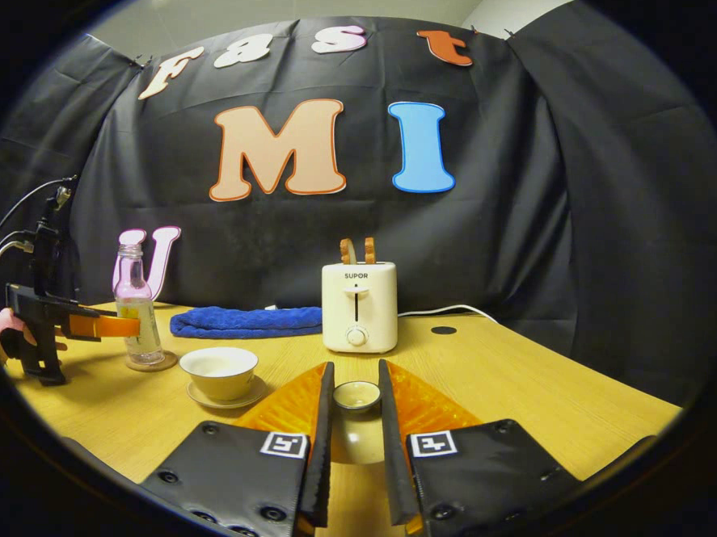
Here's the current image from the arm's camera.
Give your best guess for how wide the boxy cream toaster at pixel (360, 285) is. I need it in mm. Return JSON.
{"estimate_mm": 128}
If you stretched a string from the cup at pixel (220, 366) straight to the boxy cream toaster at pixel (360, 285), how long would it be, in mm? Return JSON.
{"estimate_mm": 250}
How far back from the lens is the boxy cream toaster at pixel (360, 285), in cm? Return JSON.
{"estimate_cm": 40.9}
